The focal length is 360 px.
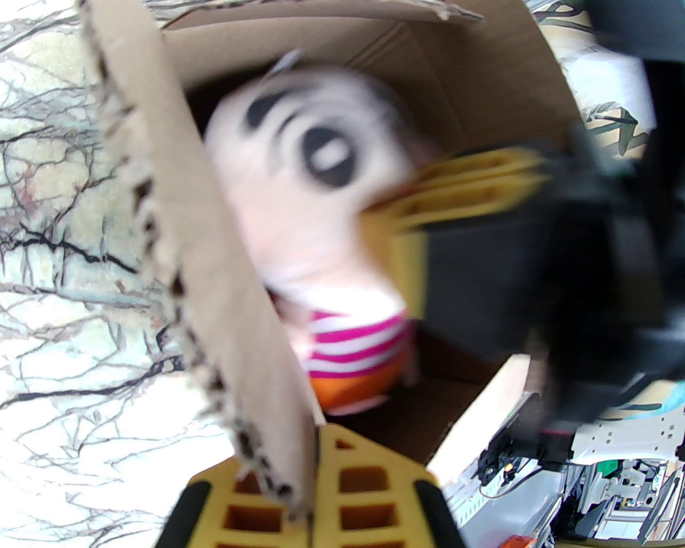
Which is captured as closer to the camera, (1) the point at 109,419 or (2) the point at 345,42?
(2) the point at 345,42

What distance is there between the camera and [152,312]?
0.24 metres

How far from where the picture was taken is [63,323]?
204 mm

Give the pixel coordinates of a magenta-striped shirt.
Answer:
(352,343)

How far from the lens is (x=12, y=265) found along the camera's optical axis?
7.33 inches

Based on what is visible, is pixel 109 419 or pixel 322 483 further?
pixel 109 419

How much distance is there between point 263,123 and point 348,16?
64 mm

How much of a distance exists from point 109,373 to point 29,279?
0.09m

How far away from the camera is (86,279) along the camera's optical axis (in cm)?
21.7

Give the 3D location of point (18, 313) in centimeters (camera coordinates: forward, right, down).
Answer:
(18.5, -21.0, 3.6)

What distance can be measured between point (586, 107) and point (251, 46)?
2.322ft

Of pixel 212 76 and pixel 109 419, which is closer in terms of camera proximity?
pixel 212 76

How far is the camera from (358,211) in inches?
4.36

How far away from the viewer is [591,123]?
0.48 m

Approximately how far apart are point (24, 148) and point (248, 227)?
0.23 metres

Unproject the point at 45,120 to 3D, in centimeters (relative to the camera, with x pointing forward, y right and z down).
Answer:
(20.5, -21.4, -11.5)

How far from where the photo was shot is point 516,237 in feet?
0.23

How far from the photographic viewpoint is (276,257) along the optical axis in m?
0.11
